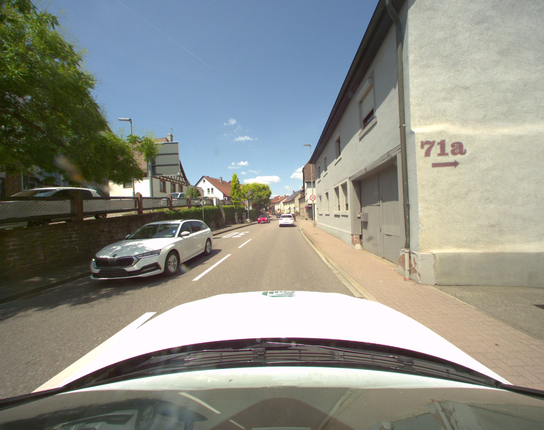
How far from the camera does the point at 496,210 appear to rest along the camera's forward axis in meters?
4.20

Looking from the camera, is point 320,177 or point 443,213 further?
point 320,177

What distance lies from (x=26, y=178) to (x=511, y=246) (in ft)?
43.2

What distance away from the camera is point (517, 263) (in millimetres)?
4112

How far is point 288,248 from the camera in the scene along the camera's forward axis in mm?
9237

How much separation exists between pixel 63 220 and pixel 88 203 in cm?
99

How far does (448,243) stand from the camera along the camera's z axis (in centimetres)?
421

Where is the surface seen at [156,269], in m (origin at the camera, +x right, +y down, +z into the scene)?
(-2.99, 1.37, 5.11)

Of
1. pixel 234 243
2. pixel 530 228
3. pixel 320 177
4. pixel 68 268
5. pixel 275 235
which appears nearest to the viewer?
pixel 530 228

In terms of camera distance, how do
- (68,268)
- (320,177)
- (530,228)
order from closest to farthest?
1. (530,228)
2. (68,268)
3. (320,177)

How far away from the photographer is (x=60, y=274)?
574 centimetres

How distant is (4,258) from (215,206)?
1740 cm

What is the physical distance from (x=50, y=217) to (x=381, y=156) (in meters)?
11.0

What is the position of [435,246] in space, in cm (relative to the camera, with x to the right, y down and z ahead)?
(332, 67, 422)

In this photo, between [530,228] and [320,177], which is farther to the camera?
[320,177]

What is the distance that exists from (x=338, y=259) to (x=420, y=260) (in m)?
2.72

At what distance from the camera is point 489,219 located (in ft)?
13.8

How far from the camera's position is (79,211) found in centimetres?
731

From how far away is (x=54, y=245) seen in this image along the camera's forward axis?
6227 millimetres

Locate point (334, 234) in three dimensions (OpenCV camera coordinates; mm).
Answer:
(3357, 1142, 11562)

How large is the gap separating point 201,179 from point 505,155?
170 feet

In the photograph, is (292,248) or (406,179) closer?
(406,179)

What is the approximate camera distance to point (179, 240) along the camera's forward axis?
5.93m
